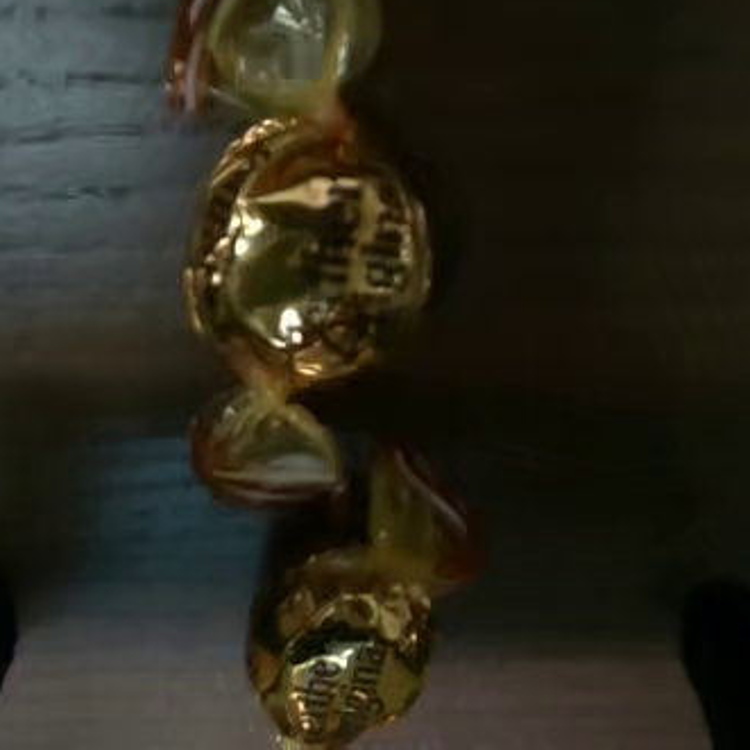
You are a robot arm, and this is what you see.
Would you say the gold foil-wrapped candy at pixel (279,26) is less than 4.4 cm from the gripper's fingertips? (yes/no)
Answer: No
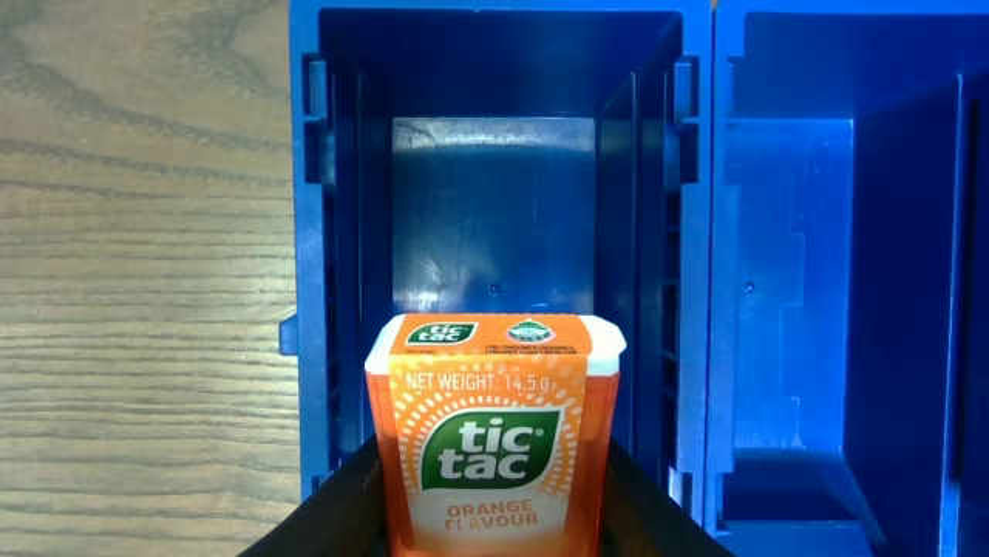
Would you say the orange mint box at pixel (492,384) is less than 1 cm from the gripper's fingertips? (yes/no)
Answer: No
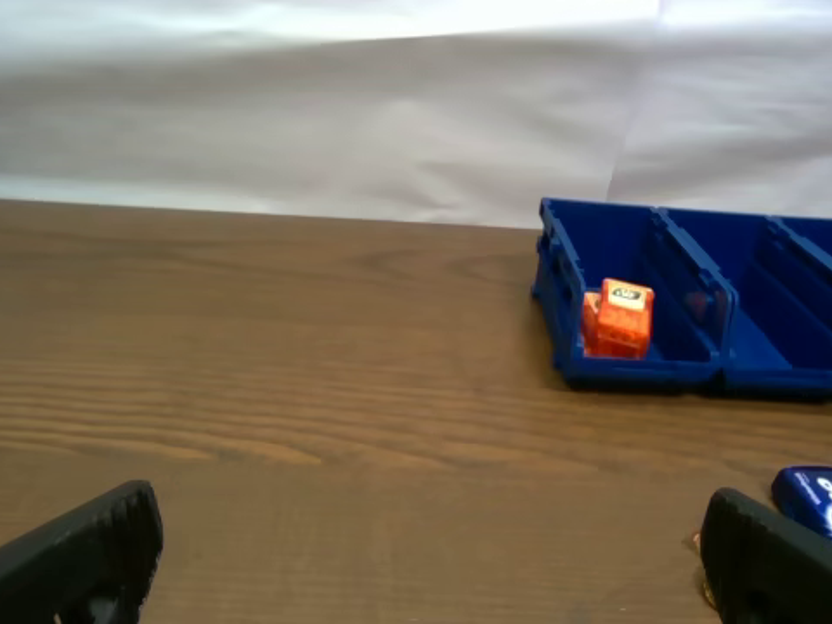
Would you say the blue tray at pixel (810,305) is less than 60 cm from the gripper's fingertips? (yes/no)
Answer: Yes
